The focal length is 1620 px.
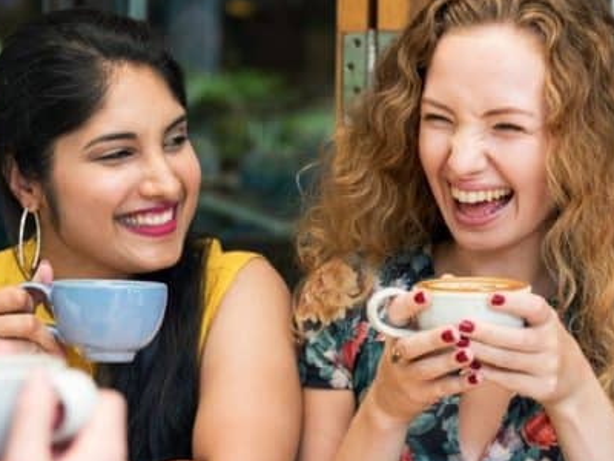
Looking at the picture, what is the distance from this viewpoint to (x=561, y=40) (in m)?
2.16

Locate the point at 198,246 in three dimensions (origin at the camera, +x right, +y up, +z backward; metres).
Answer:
(-0.15, -0.02, -2.25)

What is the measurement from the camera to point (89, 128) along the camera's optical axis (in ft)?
7.11

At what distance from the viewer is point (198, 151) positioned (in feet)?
17.3

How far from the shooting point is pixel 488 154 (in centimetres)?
211

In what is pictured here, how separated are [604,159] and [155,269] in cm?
62

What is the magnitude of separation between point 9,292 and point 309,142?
355 cm

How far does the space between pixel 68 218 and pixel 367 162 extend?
17.2 inches

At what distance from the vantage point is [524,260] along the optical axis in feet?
7.29

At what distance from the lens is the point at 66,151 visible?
2173mm

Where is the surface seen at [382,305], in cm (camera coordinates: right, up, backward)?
(10, -10, -219)

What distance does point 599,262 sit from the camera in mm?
2133

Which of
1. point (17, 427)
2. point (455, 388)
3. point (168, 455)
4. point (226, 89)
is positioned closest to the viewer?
point (17, 427)

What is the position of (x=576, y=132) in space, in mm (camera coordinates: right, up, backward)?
(357, 129, -2138)

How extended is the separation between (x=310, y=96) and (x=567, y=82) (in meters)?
3.54

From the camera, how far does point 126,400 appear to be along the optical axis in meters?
2.13

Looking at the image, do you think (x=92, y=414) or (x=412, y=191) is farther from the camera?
(x=412, y=191)

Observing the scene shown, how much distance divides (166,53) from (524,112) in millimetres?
505

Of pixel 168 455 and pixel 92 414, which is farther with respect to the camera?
pixel 168 455

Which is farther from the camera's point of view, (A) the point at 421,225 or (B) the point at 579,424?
(A) the point at 421,225

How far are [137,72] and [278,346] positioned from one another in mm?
421

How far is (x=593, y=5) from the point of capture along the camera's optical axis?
2247mm

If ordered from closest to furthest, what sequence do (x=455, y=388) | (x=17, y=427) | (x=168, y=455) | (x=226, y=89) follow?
1. (x=17, y=427)
2. (x=455, y=388)
3. (x=168, y=455)
4. (x=226, y=89)
